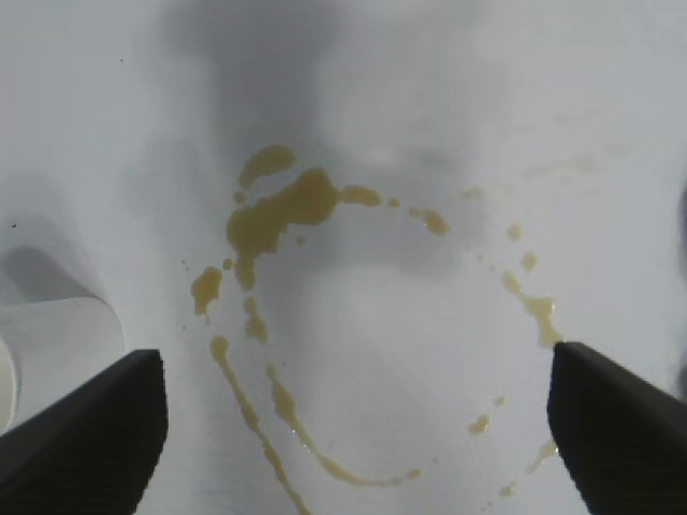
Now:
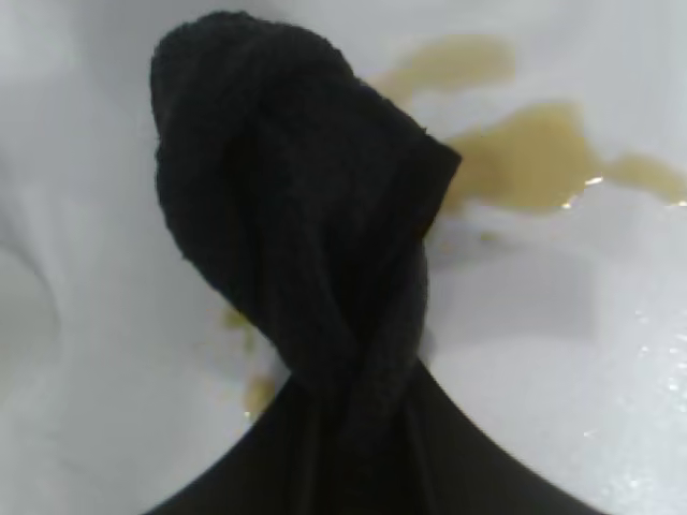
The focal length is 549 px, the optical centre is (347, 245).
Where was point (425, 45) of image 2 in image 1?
[252, 153]
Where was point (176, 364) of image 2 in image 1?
[175, 338]
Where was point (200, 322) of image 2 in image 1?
[182, 313]
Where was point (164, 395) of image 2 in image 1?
[173, 356]
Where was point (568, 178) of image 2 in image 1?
[329, 201]
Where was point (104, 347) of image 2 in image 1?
[141, 337]
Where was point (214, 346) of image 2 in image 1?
[191, 324]
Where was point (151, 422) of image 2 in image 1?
[170, 372]
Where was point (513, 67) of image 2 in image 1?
[292, 154]
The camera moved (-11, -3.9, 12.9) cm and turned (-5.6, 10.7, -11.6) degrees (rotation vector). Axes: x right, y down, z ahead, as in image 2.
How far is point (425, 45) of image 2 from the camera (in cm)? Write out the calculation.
Same point in image 1: (252, 153)
Lens distortion: small
Corrected for the turn = (252, 153) rotated by (5.6, -10.7, 11.6) degrees = (167, 61)
Parallax in x = 167 - 425 = -258 px
Pixels from centre = 167 - 347 = -180 px
Depth = (focal length * move right - pixels from centre * move ahead) / parallax = (549 * (-11) - (-180) * 12.9) / (-258) = (-6039 - (-2322)) / (-258) = -3717 / (-258) = 14.4 cm
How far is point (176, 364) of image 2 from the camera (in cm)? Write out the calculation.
Same point in image 1: (175, 338)
Lens distortion: small
Corrected for the turn = (175, 338) rotated by (5.6, -10.7, 11.6) degrees = (45, 239)
Parallax in x = 45 - 176 = -131 px
Pixels from centre = 45 - 347 = -302 px
Depth = (focal length * move right - pixels from centre * move ahead) / parallax = (549 * (-11) - (-302) * 12.9) / (-131) = (-6039 - (-3895.8)) / (-131) = -2143.2 / (-131) = 16.4 cm
